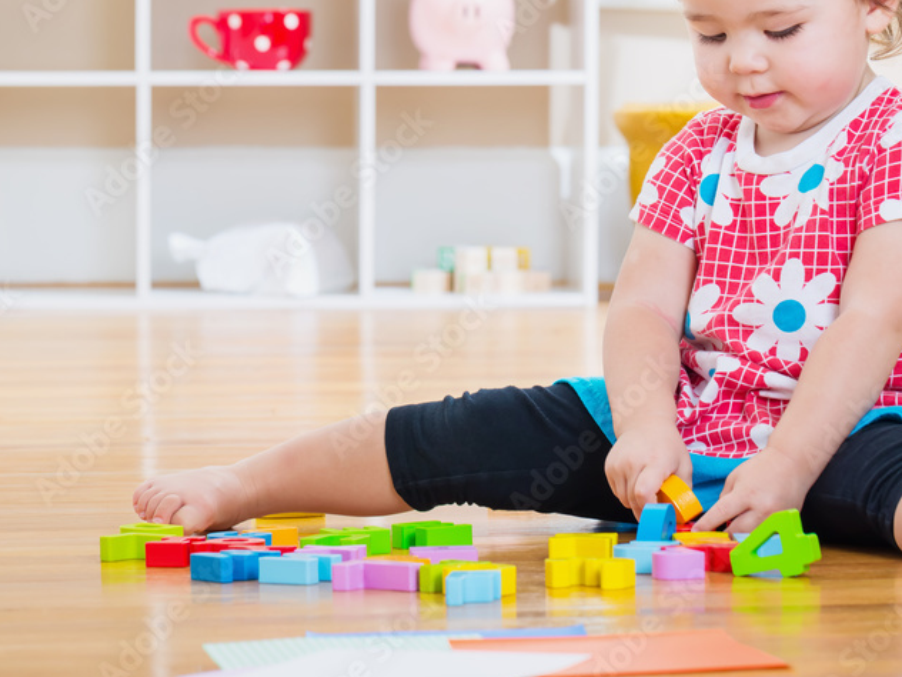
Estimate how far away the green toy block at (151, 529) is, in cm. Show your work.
Endpoints: (120, 526), (183, 533)
Actual size ≈ 6.3 cm
Size in pixels = √((183 - 120)² + (533 - 526)²) = 63 px
Focal length ≈ 3930 px
Distance from the camera = focal length × actual size / size in pixels = 3930 × 6.3 / 63 = 393.0 cm
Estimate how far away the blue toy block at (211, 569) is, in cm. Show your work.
Endpoints: (189, 567), (233, 567)
Actual size ≈ 4.0 cm
Size in pixels = 233 - 189 = 44 px
Distance from the camera = focal length × actual size / size in pixels = 3930 × 4.0 / 44 = 357.3 cm
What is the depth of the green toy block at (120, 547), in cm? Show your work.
Endpoints: (100, 548), (144, 546)
Actual size ≈ 4.3 cm
Size in pixels = √((144 - 100)² + (548 - 546)²) = 44 px
Distance from the camera = focal length × actual size / size in pixels = 3930 × 4.3 / 44 = 384.1 cm
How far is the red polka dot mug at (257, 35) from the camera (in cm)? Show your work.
Endpoints: (188, 34), (310, 34)
Actual size ≈ 20.0 cm
Size in pixels = 310 - 188 = 122 px
Distance from the camera = focal length × actual size / size in pixels = 3930 × 20.0 / 122 = 644.3 cm
